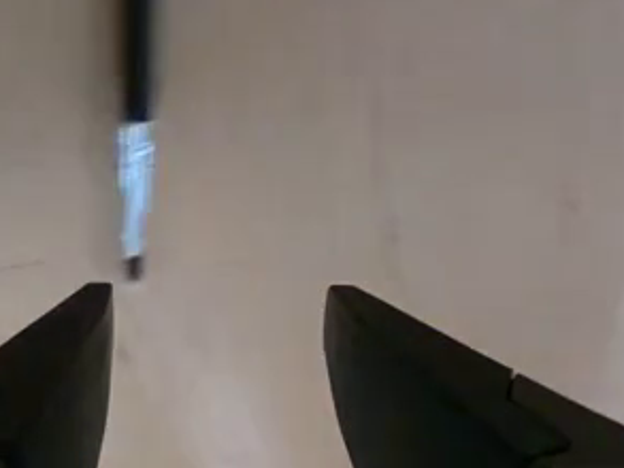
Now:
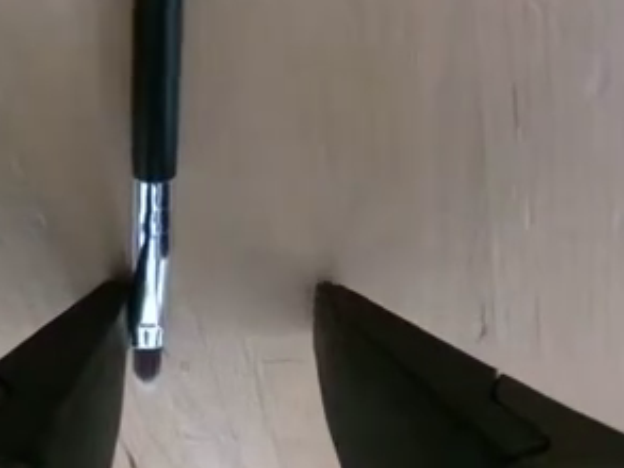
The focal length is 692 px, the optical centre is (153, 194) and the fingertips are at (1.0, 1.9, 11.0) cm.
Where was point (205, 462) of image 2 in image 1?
[184, 350]
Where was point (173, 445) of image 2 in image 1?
[156, 335]
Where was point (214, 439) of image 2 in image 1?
[191, 329]
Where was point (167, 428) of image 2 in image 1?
[151, 321]
